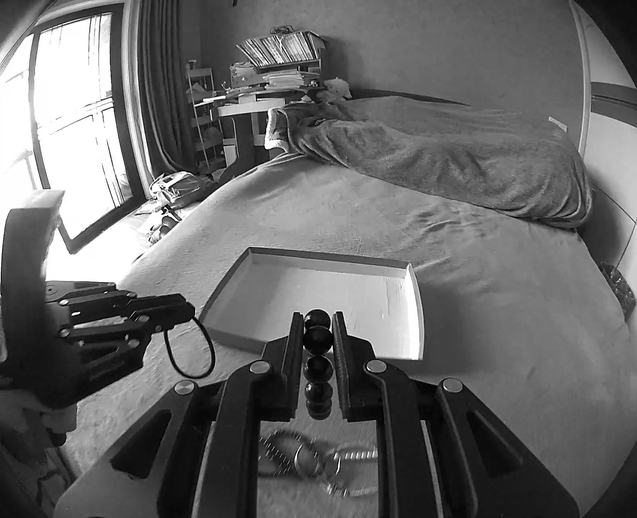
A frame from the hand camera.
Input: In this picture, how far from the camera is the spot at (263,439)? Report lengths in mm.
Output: 211
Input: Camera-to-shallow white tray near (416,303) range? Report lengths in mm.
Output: 323
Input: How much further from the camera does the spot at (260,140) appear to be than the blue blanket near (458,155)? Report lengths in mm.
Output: 1055
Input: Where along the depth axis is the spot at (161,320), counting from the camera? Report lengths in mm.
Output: 150
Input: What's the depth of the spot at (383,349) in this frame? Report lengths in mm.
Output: 301
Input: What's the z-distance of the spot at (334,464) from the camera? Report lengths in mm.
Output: 187
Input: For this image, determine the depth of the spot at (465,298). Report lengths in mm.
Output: 367
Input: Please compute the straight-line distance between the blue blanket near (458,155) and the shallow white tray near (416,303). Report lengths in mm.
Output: 693
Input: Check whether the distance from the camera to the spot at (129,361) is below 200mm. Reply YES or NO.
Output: YES.
